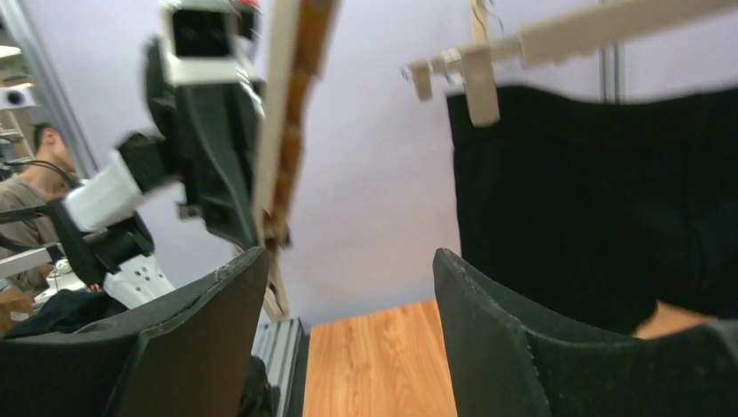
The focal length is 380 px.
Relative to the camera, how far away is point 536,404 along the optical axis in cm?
6.2

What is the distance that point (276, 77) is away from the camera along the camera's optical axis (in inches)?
5.57

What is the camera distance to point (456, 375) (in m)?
0.113

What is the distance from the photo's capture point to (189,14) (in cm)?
23.3

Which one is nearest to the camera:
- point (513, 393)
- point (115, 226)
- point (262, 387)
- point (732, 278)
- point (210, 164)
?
point (513, 393)

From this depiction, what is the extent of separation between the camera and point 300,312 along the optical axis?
2.807 ft

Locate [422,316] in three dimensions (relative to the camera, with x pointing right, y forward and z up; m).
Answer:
(0.110, 0.774, -0.220)

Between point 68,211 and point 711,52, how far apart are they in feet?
3.313

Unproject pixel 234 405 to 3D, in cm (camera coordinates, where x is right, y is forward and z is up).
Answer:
(-3.9, 11.0, -5.7)

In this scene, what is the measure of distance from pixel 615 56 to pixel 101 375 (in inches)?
35.00

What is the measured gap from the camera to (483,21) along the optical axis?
614 mm

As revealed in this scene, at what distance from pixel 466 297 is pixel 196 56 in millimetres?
243

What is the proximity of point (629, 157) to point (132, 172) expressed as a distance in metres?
0.434

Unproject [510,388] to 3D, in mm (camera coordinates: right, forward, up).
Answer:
(27, 72, -34)

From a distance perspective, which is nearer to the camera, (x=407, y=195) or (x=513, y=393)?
(x=513, y=393)

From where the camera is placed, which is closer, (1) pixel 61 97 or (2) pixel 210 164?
(2) pixel 210 164

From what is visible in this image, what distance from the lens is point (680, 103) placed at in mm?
232

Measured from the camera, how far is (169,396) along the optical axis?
73 mm

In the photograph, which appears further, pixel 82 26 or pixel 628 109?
pixel 82 26

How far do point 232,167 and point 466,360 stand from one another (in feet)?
0.596

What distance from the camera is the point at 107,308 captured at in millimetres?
537

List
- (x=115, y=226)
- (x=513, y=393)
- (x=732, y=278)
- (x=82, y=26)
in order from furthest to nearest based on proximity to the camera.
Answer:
(x=82, y=26)
(x=115, y=226)
(x=732, y=278)
(x=513, y=393)
